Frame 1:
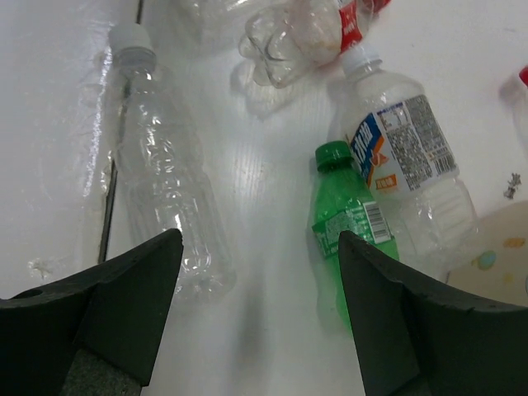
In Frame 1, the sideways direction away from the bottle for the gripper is right.
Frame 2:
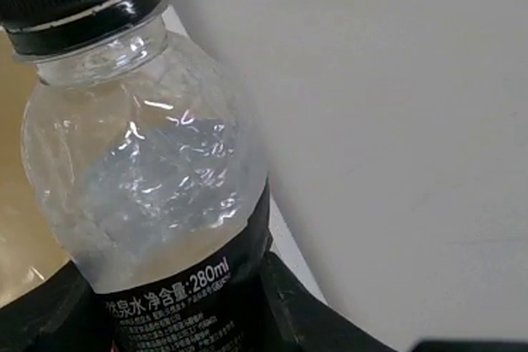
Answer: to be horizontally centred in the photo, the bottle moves right.
